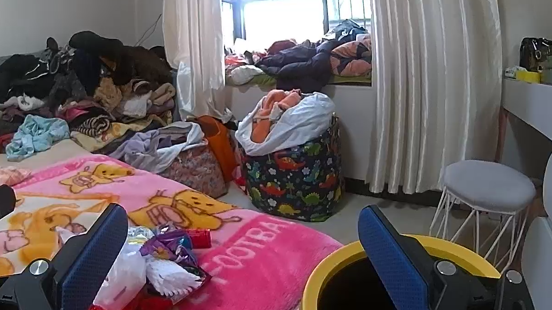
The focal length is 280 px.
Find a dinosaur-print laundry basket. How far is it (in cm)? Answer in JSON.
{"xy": [297, 183], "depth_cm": 126.2}
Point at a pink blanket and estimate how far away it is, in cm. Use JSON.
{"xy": [262, 260], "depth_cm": 37.5}
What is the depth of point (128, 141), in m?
1.591
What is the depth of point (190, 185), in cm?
150.8
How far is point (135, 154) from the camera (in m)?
1.438
